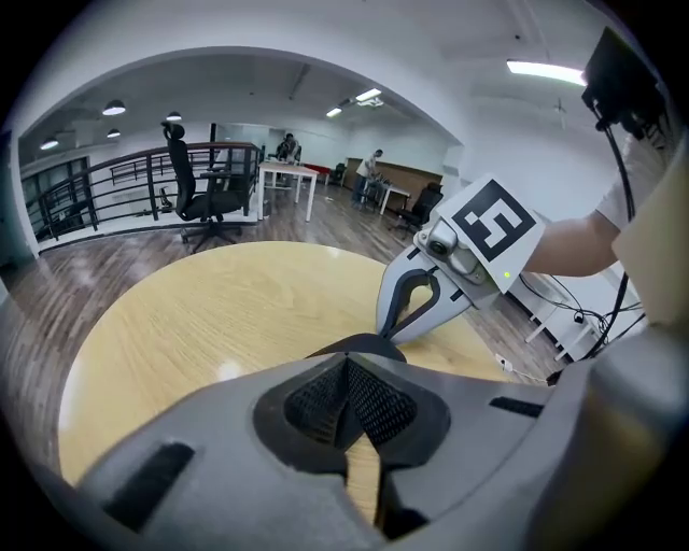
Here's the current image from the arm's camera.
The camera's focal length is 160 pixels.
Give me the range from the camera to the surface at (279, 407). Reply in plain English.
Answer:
5 centimetres.
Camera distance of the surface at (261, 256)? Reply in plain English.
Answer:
Roughly 27 centimetres.
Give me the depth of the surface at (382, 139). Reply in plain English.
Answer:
Somewhere near 407 centimetres.
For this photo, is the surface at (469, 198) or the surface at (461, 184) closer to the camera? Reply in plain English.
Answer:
The surface at (469, 198), I think.
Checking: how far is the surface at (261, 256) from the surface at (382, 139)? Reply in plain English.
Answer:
573 centimetres
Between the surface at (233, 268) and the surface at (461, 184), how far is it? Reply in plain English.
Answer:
About 413 centimetres apart.
